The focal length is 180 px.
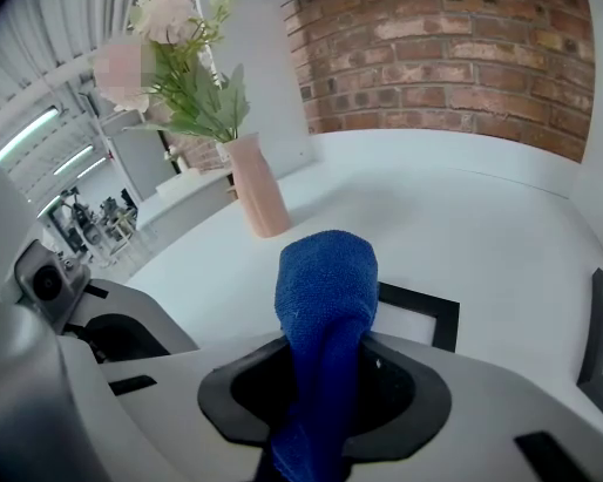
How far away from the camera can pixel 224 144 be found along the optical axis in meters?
0.178

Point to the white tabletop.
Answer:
(471, 217)

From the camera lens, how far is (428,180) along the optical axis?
267 millimetres

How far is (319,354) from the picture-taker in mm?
77

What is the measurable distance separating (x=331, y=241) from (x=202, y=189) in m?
0.898

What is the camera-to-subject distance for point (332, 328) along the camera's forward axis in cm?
8.0

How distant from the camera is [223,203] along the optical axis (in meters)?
0.896

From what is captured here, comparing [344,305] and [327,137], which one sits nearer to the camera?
[344,305]

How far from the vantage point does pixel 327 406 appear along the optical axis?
0.235ft

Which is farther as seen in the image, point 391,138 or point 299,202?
point 391,138

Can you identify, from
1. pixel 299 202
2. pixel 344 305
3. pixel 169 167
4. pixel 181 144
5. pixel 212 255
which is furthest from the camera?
pixel 169 167

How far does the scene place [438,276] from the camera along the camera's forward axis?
12.6 centimetres

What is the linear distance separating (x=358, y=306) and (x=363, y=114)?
0.534 meters

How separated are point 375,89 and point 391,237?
438 millimetres

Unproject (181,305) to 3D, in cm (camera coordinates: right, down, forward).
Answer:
(-14.1, 7.3, 18.4)

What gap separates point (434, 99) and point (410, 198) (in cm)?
30.9

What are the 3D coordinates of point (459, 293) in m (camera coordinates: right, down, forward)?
(0.126, 0.043, 0.107)

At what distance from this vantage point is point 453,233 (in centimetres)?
15.6

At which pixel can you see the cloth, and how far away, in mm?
(324, 287), 91 mm
